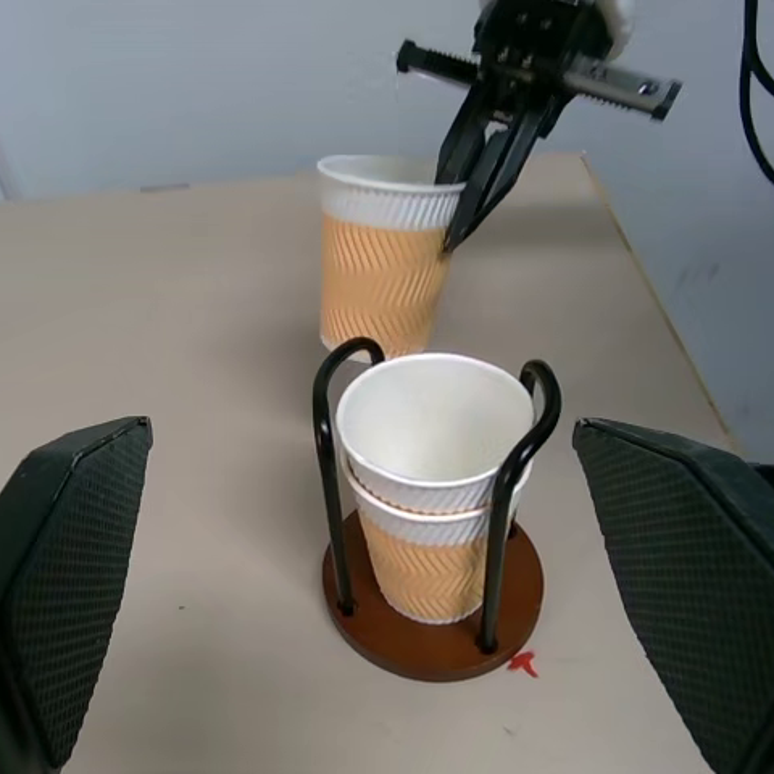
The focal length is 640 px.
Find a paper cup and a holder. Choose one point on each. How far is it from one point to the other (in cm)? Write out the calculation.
Paper cup: pixel (386, 216), depth ≈ 29.6 cm
Holder: pixel (468, 649), depth ≈ 27.4 cm
Gap in the image plane ≈ 19.5 cm
Depth gap = 29.6 - 27.4 = 2.2 cm
Total distance = sqrt(gap in the image plane^2 + depth gap^2) = sqrt(19.5^2 + 2.2^2) = 19.6 cm
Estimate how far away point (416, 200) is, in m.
0.284
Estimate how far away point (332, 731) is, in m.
0.266
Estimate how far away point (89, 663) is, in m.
0.077
